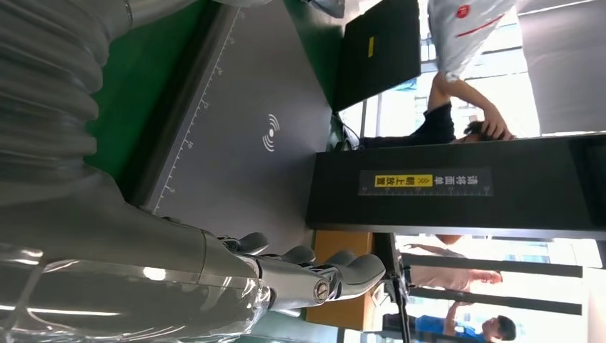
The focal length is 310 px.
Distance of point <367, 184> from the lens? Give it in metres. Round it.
0.54 metres.
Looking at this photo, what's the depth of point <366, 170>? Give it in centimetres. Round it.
56 centimetres.
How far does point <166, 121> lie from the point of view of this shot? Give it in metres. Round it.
0.29 metres.
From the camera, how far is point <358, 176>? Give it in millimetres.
557 millimetres.
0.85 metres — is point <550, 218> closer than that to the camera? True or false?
True.
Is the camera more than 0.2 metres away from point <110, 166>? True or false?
True.
